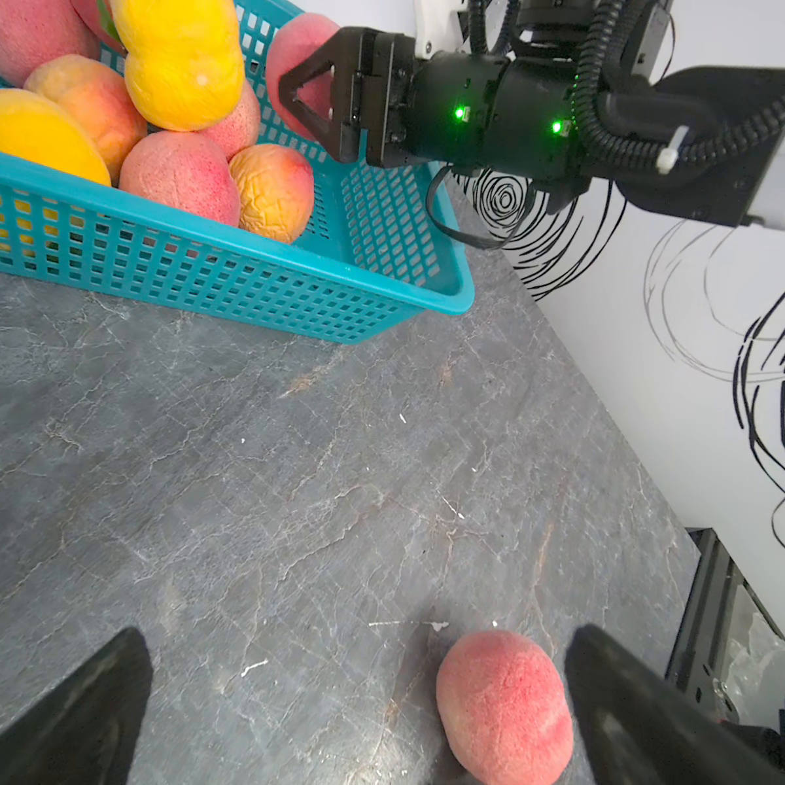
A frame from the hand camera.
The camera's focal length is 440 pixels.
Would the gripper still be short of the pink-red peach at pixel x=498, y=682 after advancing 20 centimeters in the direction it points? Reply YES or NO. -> NO
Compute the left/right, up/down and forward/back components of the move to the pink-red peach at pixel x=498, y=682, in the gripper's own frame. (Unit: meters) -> Go 0.079 meters to the right, 0.157 meters down and 0.090 meters forward.
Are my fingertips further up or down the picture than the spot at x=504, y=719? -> The fingertips are further up in the picture.
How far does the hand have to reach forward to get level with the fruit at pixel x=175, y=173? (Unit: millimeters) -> It's 225 millimeters.
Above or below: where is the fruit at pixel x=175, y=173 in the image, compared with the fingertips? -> In the image, the fruit at pixel x=175, y=173 is above the fingertips.
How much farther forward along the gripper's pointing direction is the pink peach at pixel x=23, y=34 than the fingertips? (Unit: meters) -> Close to 0.265 meters.
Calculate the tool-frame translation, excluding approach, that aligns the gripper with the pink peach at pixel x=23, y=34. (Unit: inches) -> In the gripper's frame, pointing the fingers straight at the pink peach at pixel x=23, y=34 calls for a shift of 7.9 inches to the left and 6.0 inches up.
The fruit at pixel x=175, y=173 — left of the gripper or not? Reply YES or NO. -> YES
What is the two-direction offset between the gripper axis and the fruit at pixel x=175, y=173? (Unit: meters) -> The in-plane displacement from the gripper axis to the fruit at pixel x=175, y=173 amounts to 0.107 meters to the left and 0.082 meters up.
